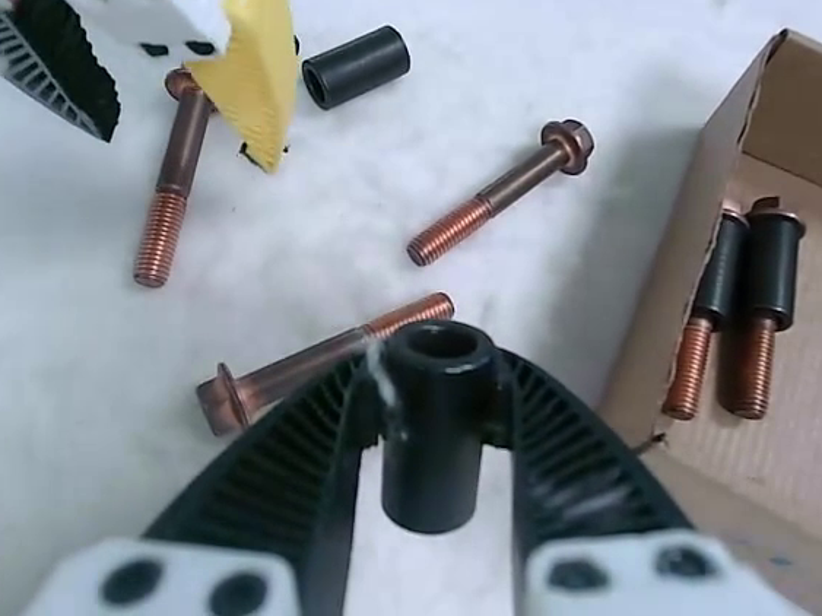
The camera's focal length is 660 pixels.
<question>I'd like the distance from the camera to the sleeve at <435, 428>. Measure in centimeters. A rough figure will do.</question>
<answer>I'd estimate 12 centimeters.</answer>
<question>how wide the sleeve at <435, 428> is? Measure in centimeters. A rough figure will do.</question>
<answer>Roughly 2 centimeters.</answer>
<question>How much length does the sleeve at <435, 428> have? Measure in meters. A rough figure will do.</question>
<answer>About 0.04 meters, I think.</answer>
